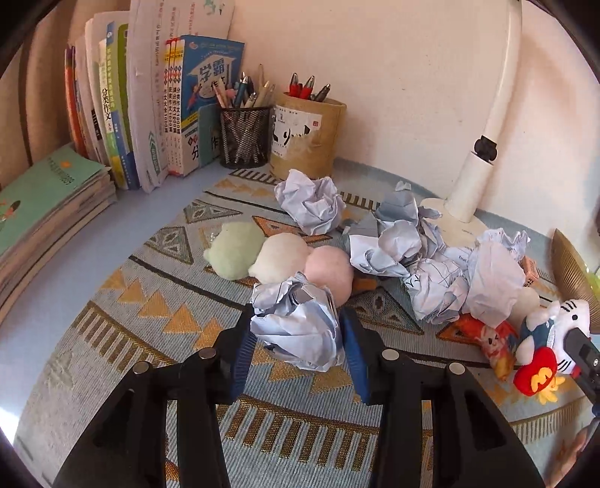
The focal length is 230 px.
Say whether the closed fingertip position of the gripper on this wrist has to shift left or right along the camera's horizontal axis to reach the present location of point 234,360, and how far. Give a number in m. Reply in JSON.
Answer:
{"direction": "left", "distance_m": 0.023}

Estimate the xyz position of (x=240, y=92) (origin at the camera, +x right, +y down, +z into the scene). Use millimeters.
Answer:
(-83, -233, 274)

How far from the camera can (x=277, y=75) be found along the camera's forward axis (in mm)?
305

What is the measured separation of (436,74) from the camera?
0.227 meters

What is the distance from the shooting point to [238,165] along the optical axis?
33.6 cm

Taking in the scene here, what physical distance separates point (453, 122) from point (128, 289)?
469mm

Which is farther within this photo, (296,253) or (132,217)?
(132,217)

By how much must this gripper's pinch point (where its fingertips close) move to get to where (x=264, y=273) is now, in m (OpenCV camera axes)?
(-0.023, -0.019, 0.032)

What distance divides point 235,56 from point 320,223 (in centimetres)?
31.9

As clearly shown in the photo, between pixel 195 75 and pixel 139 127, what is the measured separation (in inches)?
3.99

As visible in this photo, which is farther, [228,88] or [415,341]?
[228,88]

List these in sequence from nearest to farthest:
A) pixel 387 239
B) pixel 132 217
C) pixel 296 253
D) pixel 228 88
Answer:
pixel 387 239 < pixel 296 253 < pixel 132 217 < pixel 228 88

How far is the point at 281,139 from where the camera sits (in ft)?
0.917

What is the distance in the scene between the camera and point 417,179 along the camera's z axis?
1.142 feet

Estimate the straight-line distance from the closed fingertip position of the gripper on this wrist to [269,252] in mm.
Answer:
55

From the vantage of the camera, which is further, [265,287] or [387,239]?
[387,239]

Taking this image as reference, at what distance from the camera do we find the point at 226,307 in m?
0.161

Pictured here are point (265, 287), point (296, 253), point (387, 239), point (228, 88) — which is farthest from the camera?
point (228, 88)

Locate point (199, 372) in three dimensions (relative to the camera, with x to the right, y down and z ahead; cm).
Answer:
(-3.4, 4.2, 6.8)

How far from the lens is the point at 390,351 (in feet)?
0.256

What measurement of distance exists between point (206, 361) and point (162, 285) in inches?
4.68

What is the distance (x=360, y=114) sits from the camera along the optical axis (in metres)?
0.313

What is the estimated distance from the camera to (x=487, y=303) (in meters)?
0.130

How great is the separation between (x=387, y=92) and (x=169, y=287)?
1.256 feet

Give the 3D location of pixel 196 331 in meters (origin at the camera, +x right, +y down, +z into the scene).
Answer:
(-0.070, 0.055, 0.142)

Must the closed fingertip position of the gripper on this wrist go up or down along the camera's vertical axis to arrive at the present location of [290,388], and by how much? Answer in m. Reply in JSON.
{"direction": "down", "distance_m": 0.049}
